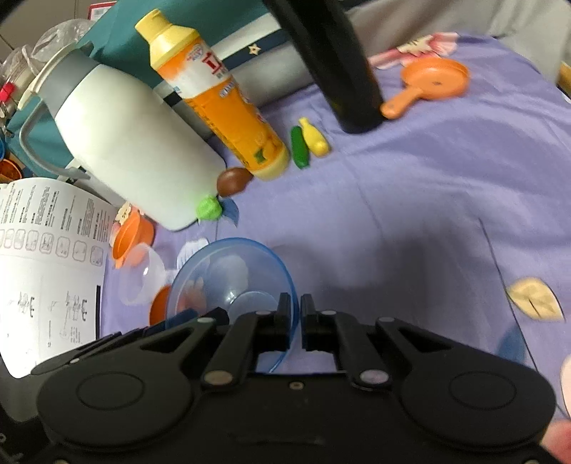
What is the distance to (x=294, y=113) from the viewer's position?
14.17 inches

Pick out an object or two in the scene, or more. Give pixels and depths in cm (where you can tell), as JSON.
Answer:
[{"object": "printed sheet", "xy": [46, 257]}, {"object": "blue bowl", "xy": [221, 271], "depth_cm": 18.4}]

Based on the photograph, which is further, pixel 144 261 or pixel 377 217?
pixel 144 261

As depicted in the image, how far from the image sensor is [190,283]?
0.180 metres

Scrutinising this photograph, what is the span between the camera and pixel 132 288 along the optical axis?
1.125 feet

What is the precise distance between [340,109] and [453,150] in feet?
0.432

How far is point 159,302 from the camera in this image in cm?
27.9

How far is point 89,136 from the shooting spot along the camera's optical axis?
8.83 inches

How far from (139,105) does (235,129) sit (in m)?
0.131

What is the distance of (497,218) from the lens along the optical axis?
173 mm

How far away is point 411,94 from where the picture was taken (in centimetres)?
25.4

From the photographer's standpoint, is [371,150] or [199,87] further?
[371,150]

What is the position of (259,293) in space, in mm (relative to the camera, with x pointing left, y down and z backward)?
(25, 41, -182)

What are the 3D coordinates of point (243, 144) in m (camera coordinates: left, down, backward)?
(0.057, -0.100, -0.274)

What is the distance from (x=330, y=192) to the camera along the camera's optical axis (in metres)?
0.270

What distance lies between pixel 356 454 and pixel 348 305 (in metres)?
0.180

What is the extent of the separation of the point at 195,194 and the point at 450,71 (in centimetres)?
39.0
